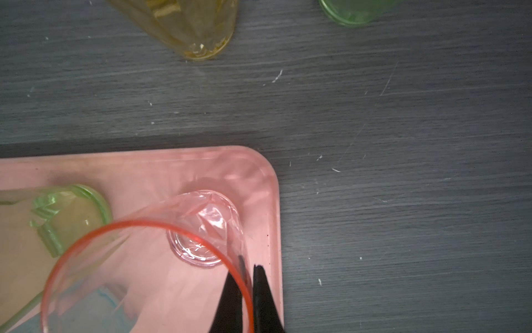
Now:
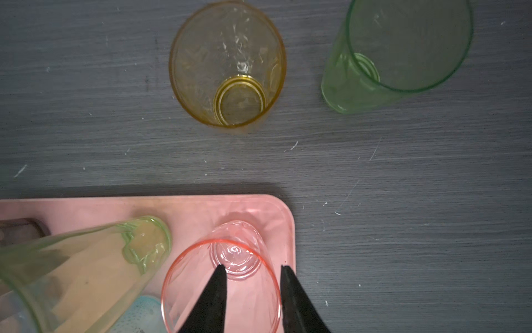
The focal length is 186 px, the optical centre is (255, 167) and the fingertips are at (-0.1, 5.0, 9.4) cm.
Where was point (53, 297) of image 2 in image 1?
out of view
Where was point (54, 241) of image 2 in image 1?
out of view
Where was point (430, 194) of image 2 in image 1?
[455, 140]
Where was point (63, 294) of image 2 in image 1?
out of view
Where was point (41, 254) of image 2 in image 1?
out of view
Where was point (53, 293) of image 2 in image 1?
out of view
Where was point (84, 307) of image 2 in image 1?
out of view
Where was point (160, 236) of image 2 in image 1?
[89, 213]
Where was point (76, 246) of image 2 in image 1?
out of view
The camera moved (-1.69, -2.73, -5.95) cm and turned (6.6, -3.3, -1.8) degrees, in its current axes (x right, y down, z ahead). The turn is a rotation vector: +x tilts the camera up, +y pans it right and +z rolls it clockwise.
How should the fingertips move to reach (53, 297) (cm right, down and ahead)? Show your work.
Same point in image 1: out of view, so can't triangulate
Depth by eye ≈ 8.9 cm
Right of the camera ≈ -9.7 cm
Down from the camera ≈ 5.8 cm
From the fingertips = (right, down, depth) − fingertips = (-9.7, 5.8, 8.9) − (-0.1, 5.0, 9.4) = (-9.6, 0.8, -0.5) cm
Would closing now pinch that exact spot? no
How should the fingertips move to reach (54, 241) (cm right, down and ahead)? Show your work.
Same point in image 1: out of view, so can't triangulate
Depth by eye ≈ 11.6 cm
Right of the camera ≈ -12.5 cm
Down from the camera ≈ 4.3 cm
From the fingertips = (right, down, depth) − fingertips = (-12.5, 4.3, 11.6) − (-0.1, 5.0, 9.4) = (-12.4, -0.7, 2.2) cm
Would closing now pinch that exact spot? no
